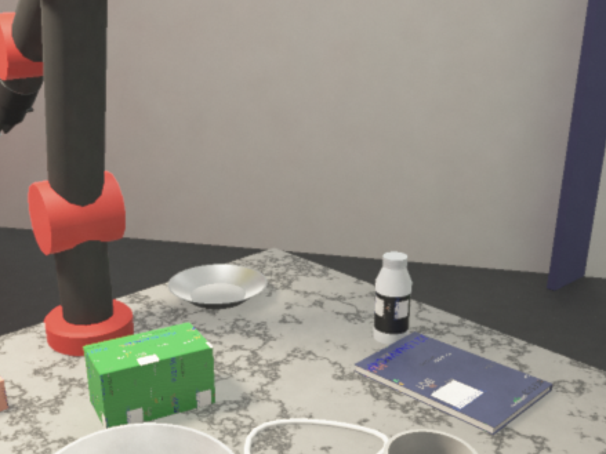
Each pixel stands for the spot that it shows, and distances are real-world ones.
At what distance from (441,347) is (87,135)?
51.1 centimetres

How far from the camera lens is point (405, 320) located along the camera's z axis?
0.95 meters

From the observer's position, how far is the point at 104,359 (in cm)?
75.2

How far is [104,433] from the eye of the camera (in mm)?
643

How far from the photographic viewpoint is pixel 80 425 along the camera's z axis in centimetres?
75.7

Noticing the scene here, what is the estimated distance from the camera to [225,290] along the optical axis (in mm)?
1105

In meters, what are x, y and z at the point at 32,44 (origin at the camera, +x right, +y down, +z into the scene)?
(-0.362, -0.245, 0.927)

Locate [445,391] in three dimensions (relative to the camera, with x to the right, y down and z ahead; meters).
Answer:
(0.159, 0.187, 0.831)

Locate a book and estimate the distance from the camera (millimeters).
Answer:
[454, 381], 852 millimeters

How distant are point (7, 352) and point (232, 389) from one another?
322 mm

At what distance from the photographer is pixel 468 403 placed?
0.81m

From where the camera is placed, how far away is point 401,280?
0.93 m

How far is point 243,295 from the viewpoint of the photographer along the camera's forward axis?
108.6 centimetres
